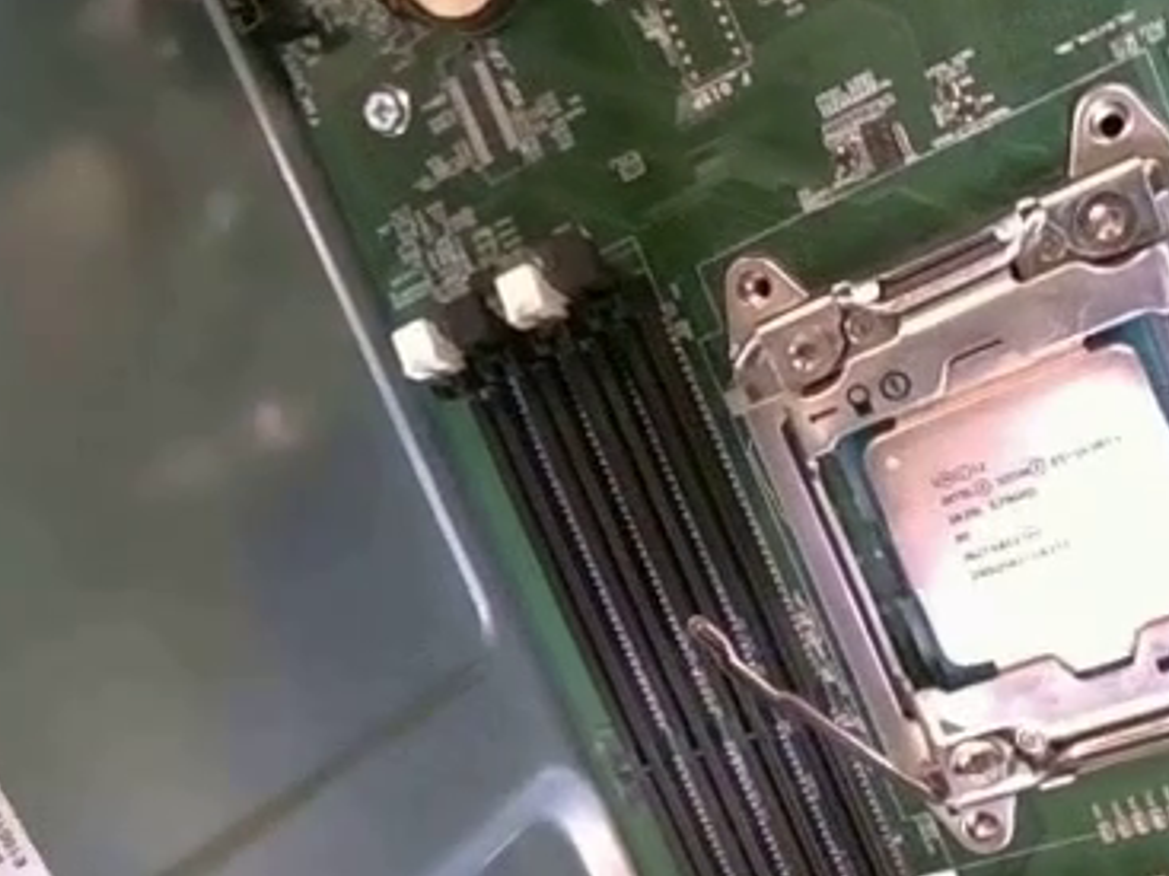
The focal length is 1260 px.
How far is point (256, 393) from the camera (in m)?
0.18
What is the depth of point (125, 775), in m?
0.14
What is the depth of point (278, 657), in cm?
17.0
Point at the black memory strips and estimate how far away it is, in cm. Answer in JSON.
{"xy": [625, 539], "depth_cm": 20.8}
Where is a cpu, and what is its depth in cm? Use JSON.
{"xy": [1046, 498], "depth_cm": 18.0}
